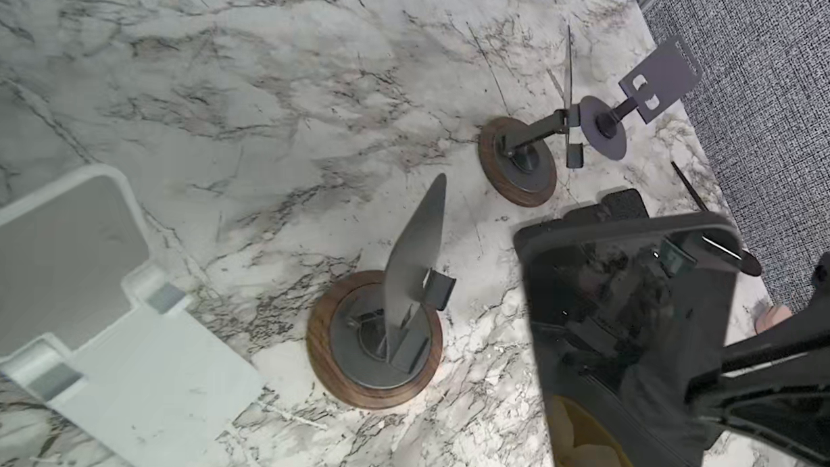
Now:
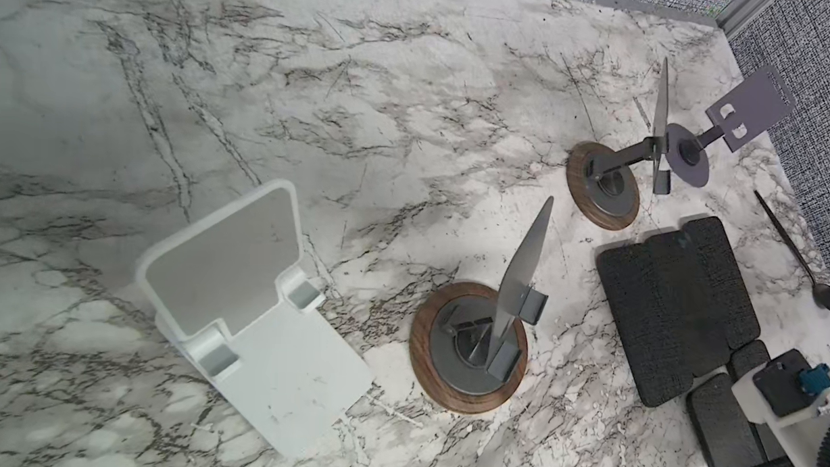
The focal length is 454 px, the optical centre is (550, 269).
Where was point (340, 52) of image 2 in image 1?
[203, 18]
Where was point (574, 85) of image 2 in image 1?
[483, 56]
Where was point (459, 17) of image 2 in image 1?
out of view
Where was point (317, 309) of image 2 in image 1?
[188, 312]
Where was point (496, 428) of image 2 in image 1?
[411, 421]
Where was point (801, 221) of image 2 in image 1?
[717, 189]
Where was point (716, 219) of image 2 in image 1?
[635, 192]
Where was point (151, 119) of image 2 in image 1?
out of view
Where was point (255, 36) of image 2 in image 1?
out of view
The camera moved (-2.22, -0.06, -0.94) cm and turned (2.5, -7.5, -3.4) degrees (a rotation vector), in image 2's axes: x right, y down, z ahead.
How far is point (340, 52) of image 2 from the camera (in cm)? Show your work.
Same point in image 1: (203, 18)
Lens distortion: small, but non-square pixels can throw off triangulation
Depth ≈ 36.5 cm
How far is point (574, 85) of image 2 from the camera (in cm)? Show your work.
Same point in image 1: (483, 56)
Lens distortion: small, but non-square pixels can throw off triangulation
Depth ≈ 51.0 cm
